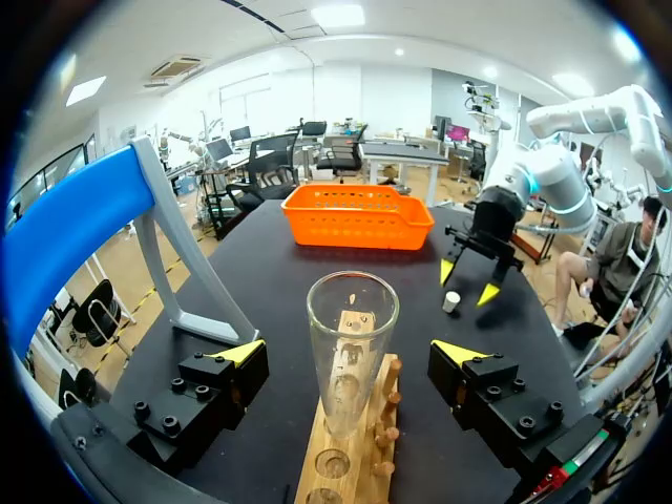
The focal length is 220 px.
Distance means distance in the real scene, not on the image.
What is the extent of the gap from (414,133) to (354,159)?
2981 millimetres

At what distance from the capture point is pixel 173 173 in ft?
6.74

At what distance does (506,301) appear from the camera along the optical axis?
319mm

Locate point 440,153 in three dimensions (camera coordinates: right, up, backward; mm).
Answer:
(2047, 2370, -4132)

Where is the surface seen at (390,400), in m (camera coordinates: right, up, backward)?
(0.035, -0.109, -0.150)

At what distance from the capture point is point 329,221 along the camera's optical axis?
16.04 inches

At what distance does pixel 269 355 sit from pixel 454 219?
0.56 meters

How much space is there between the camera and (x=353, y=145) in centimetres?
227.7

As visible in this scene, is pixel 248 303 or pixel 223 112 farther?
pixel 223 112

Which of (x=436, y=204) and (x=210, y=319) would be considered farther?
(x=436, y=204)

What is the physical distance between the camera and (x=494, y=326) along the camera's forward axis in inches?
11.10

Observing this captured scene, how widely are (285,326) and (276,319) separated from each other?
19 millimetres

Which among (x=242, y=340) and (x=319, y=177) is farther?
(x=319, y=177)

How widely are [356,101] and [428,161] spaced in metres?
3.67

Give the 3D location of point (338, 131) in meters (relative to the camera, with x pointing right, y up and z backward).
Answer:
(-0.137, 2.339, -3.495)

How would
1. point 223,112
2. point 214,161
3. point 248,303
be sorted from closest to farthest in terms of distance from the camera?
point 248,303, point 214,161, point 223,112

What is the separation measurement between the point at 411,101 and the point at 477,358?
5375 mm

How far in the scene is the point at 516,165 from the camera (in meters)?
0.30

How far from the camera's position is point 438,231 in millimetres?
514

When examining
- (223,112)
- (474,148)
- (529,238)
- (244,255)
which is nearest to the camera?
(244,255)

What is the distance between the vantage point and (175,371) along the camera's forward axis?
21.6 cm

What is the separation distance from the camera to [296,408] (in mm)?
203

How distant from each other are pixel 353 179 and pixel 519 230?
2.54 m
